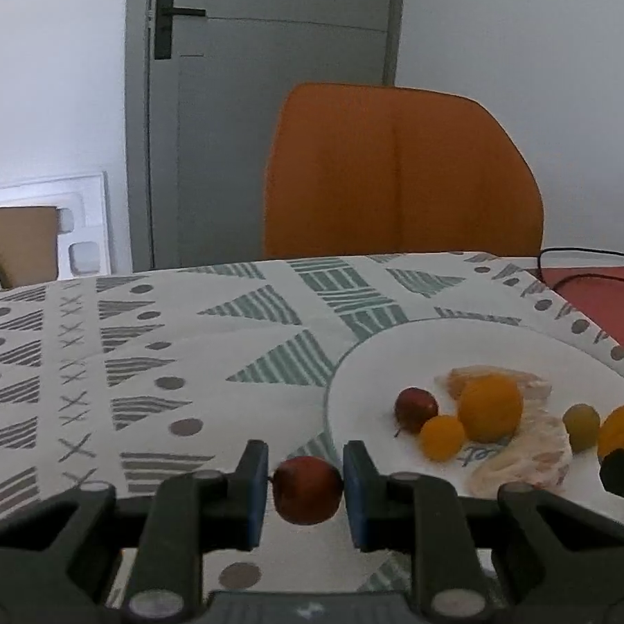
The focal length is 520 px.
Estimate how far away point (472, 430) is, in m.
0.28
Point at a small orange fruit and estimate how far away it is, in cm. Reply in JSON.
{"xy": [442, 437], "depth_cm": 26.8}
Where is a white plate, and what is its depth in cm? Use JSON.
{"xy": [383, 368], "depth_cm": 30.8}
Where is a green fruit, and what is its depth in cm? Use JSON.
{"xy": [582, 426], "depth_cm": 27.7}
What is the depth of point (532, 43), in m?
1.01
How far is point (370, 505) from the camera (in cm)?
10.2
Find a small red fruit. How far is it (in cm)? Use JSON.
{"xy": [306, 489], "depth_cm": 12.9}
